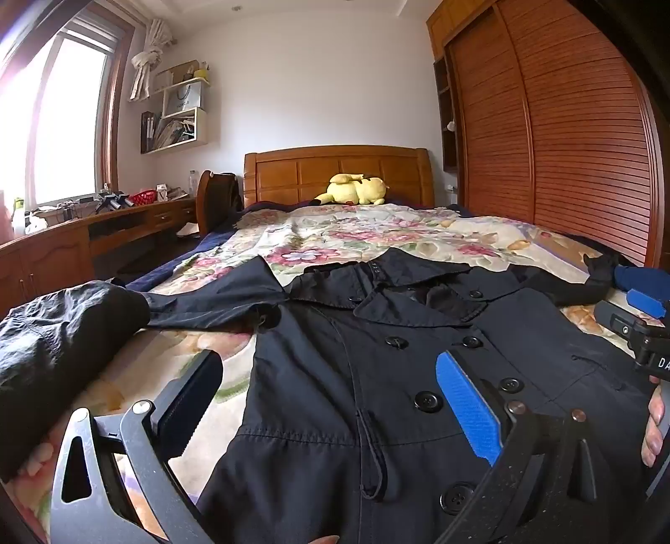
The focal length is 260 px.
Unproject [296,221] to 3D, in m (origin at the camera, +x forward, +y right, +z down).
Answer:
(1.338, -0.167, -0.318)

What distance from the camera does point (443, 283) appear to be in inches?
17.64

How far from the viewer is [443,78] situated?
53.71 inches

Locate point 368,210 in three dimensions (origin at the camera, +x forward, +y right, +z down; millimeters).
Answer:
(1431, 232, -406)

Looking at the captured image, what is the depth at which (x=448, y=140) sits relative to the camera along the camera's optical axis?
63.72 inches

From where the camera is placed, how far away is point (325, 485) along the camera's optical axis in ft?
0.405

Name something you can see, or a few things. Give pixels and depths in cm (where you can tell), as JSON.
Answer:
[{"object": "floral bedspread", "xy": [335, 234]}, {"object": "wooden headboard", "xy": [335, 172], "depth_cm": 171.5}, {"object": "slatted wardrobe", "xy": [565, 138]}, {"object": "yellow plush toy", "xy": [355, 191], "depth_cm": 154.6}, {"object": "desk", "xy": [83, 234]}, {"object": "dark navy double-breasted coat", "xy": [376, 356], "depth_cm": 26.7}]

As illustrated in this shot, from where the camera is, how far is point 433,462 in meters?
0.133

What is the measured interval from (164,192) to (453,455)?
1.934m

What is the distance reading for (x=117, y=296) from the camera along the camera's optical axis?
0.927 feet

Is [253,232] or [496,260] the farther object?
[253,232]

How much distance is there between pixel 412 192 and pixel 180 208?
1658 millimetres

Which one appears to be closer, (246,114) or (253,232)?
(253,232)

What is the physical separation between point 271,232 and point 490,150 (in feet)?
4.155

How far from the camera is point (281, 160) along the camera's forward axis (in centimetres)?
169.7

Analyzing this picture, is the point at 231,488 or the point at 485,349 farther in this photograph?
the point at 485,349

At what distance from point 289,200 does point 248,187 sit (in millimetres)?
327

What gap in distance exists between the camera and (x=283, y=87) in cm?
153.0
